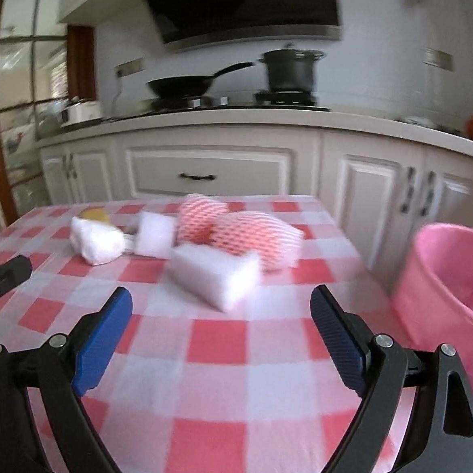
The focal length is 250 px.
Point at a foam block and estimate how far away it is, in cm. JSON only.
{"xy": [221, 277], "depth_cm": 24.5}
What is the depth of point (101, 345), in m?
0.08
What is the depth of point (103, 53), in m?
1.34
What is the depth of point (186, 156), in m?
0.78
